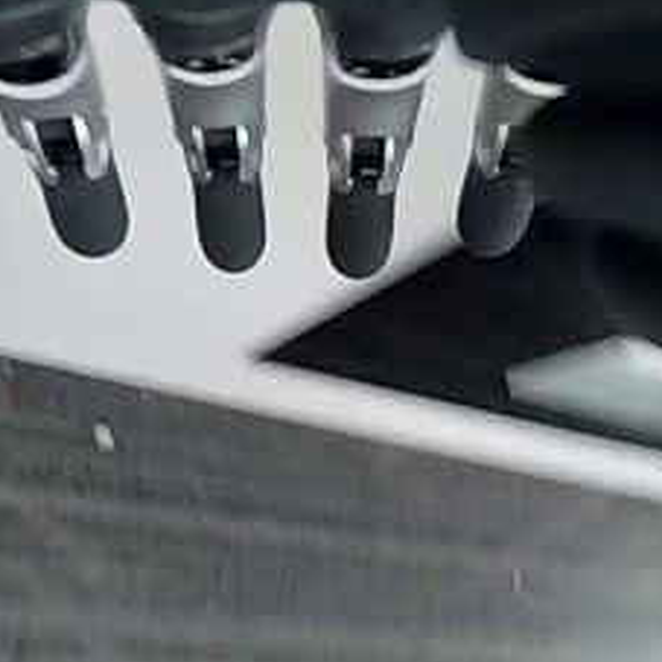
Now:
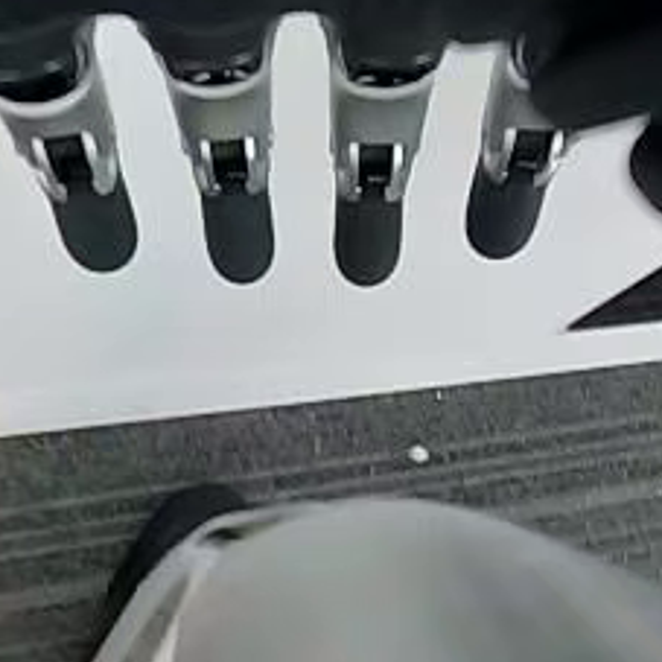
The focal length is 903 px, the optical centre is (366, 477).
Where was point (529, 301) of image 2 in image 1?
[203, 322]
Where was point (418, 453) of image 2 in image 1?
[103, 435]
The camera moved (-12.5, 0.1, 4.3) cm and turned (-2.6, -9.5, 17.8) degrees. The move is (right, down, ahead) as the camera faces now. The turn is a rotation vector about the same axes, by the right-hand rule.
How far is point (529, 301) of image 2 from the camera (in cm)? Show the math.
Same point in image 1: (203, 322)
Lens distortion: small
With the camera's turn undone = (203, 322) rotated by (2.6, 9.5, -17.8) degrees = (306, 317)
Parallax in x = 306 − 529 = -223 px
Pixels from centre = 306 − 366 = -60 px
Depth = (focal length × move right − pixels from centre × move ahead) ÷ parallax = (903 × (-12.5) − (-60) × 4.3) ÷ (-223) = (-11287.5 − (-258)) ÷ (-223) = -11029.5 ÷ (-223) = 49.5 cm
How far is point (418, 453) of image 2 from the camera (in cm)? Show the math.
Same point in image 1: (103, 435)
Lens distortion: small
With the camera's turn undone = (103, 435) rotated by (2.6, 9.5, -17.8) degrees = (250, 454)
Parallax in x = 250 − 418 = -168 px
Pixels from centre = 250 − 366 = -116 px
Depth = (focal length × move right − pixels from centre × move ahead) ÷ parallax = (903 × (-12.5) − (-116) × 4.3) ÷ (-168) = (-11287.5 − (-498.8)) ÷ (-168) = -10788.7 ÷ (-168) = 64.2 cm
